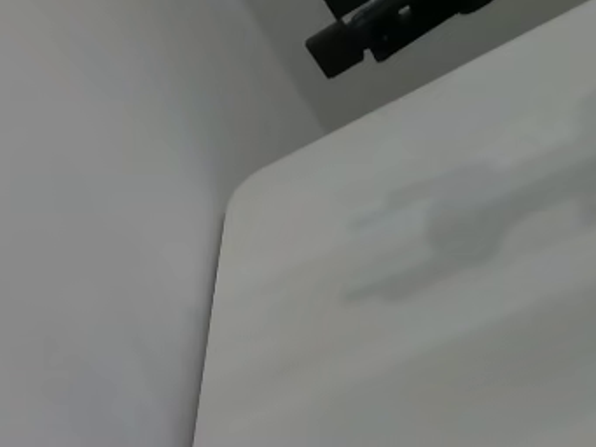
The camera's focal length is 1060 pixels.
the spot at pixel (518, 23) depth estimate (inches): 35.6
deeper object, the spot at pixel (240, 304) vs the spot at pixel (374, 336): spot at pixel (240, 304)
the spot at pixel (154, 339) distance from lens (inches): 23.4
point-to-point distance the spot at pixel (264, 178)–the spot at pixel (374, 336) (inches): 9.3
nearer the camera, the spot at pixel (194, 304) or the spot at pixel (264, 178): spot at pixel (194, 304)
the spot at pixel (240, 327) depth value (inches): 24.7
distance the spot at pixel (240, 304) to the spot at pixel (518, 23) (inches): 15.5
